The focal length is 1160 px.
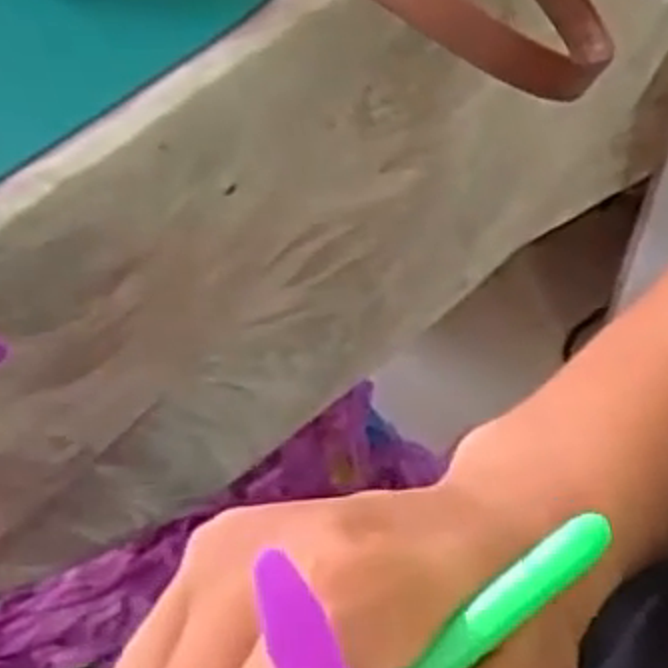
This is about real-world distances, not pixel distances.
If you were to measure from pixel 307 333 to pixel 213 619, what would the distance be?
1.124 ft

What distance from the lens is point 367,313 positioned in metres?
0.574

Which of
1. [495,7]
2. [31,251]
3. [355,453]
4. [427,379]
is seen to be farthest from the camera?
[427,379]

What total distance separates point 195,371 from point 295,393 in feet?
0.183

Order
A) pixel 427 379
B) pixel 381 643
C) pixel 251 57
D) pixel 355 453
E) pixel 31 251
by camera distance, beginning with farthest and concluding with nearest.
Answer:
pixel 427 379 → pixel 355 453 → pixel 251 57 → pixel 31 251 → pixel 381 643

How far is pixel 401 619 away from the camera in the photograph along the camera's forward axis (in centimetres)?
21.1

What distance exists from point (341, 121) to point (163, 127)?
121 millimetres

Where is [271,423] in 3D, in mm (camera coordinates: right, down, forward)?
(-31, 43, 580)

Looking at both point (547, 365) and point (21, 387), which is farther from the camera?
point (547, 365)

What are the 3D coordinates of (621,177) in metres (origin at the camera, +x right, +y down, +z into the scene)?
(0.267, -0.145, 1.062)

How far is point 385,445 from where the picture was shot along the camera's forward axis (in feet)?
3.125

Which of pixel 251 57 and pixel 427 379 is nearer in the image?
pixel 251 57

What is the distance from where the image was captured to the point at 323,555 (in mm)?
215

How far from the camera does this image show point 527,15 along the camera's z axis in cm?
55.2

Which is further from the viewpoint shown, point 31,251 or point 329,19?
point 329,19

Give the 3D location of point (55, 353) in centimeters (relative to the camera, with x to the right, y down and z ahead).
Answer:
(-9.6, 0.6, 41.1)

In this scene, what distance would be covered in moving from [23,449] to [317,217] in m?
0.171

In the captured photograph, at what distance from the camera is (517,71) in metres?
0.438

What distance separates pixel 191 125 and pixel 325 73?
0.078m

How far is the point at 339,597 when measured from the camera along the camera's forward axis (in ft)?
0.682

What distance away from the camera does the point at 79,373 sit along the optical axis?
1.417 ft

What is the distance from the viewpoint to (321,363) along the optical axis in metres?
0.575

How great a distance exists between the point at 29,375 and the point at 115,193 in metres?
0.069
